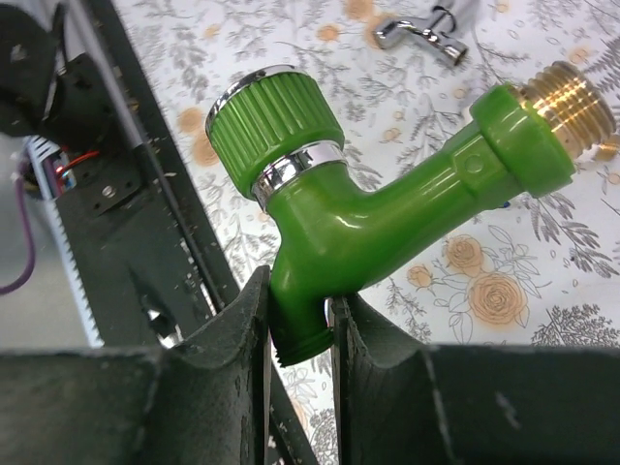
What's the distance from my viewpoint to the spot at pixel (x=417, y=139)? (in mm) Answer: 327 millimeters
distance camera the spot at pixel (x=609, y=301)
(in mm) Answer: 267 millimeters
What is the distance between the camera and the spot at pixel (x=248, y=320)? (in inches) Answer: 3.7 inches
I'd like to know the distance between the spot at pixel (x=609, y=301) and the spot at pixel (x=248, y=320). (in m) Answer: 0.288 meters
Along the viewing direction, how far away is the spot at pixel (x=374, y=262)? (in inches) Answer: 3.8 inches
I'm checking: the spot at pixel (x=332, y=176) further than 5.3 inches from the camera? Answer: no
